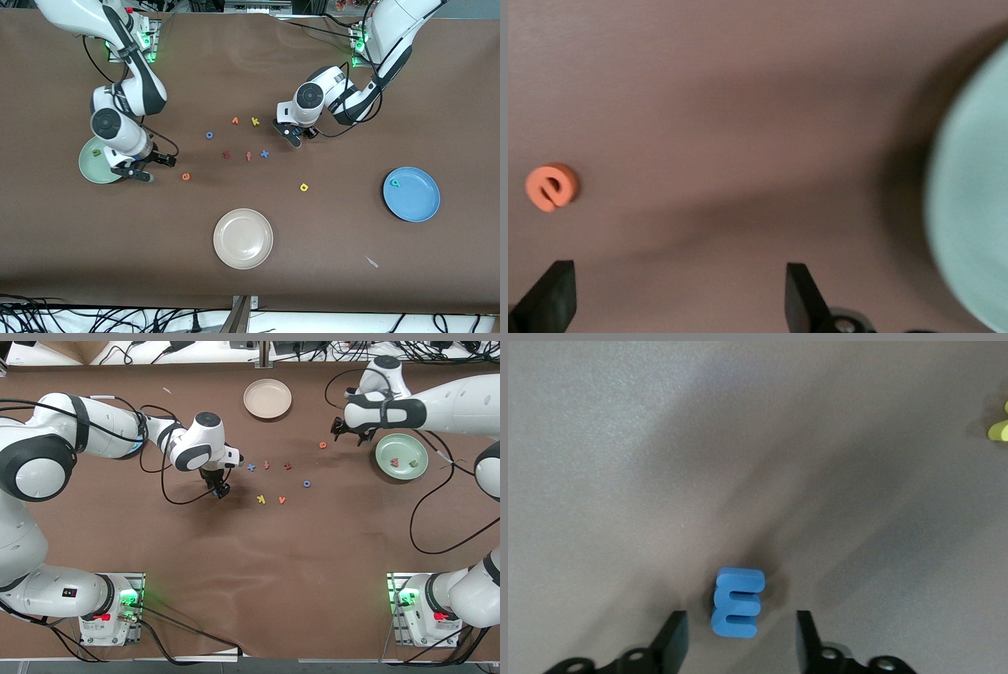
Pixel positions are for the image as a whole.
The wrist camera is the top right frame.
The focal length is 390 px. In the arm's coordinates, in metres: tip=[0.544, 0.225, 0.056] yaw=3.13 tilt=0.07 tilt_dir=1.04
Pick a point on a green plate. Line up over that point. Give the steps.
Green plate: pixel (986, 223)
Where the gripper would land: (693, 216)
Error right in the image ≈ 0.164 m
Error up in the image ≈ -0.002 m
Image right, in the arm's axes = (cos(yaw), sin(yaw)) = (cos(3.13), sin(3.13)) = (-1.000, 0.012)
Image up, in the arm's axes = (-sin(yaw), cos(yaw)) = (-0.012, -1.000)
Move = error right * image right + error up * image up = 0.164 * (-1.000, 0.012) + (-0.002) * (-0.012, -1.000) = (-0.164, 0.004) m
Target = tip + move = (0.544, 0.225) + (-0.164, 0.004) = (0.380, 0.229) m
Distance to move = sqrt((-0.164)^2 + 0.004^2) = 0.164 m
Lined up before moving (within 0.02 m)? 0.164 >= 0.02, so no
